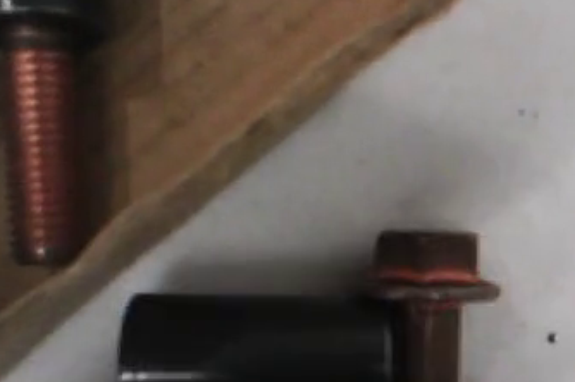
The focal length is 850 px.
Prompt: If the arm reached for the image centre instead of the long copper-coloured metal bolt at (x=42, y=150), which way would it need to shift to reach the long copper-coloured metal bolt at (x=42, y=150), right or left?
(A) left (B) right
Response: (A) left

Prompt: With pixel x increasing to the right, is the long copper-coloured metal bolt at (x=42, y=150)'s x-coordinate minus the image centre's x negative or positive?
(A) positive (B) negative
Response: (B) negative

